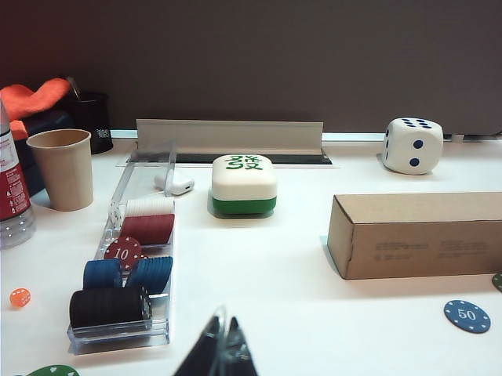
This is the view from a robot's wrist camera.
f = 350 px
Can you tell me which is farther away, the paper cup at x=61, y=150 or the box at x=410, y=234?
The paper cup is more distant.
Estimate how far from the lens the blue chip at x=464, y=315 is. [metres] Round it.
That's 0.33 m.
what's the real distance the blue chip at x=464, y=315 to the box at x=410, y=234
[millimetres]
approx 84 mm
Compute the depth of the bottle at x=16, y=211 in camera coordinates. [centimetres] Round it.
Somewhere near 39 cm.
